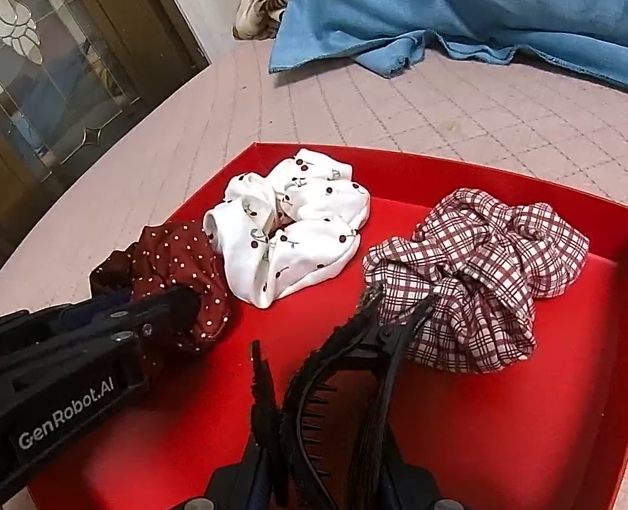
**Question:** What distance is there between the white cherry-print scrunchie at (293, 226) and the red-checked scrunchie at (476, 277)?
**Answer:** About 8.8 centimetres

**Question:** Along the camera's viewing axis, how much farther is the surface at (29, 216) than the white cherry-print scrunchie at (293, 226)?
**Answer:** About 57.3 centimetres

**Question:** What's the additional depth of the surface at (468, 60) compared with the red-checked scrunchie at (476, 277)?
**Answer:** About 24.2 centimetres

**Question:** Camera distance of the surface at (195, 269)?
**Answer:** About 16.9 centimetres

**Question:** Camera-to-surface at (257, 434) range?
**Answer:** About 9.5 centimetres

**Question:** Work out how far the surface at (463, 131) is from the camera's viewpoint.
**Answer:** About 26.0 centimetres

